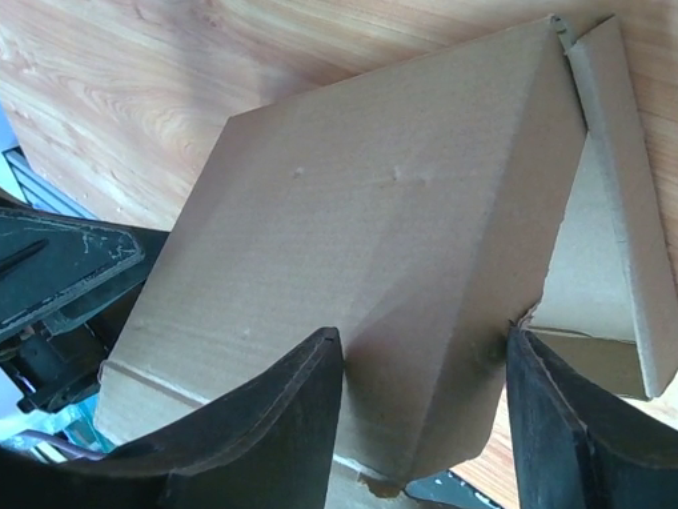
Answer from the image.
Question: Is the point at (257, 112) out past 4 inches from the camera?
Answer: Yes.

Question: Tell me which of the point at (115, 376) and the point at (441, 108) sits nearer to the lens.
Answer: point at (441, 108)

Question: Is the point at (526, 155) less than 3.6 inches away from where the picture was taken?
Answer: No.

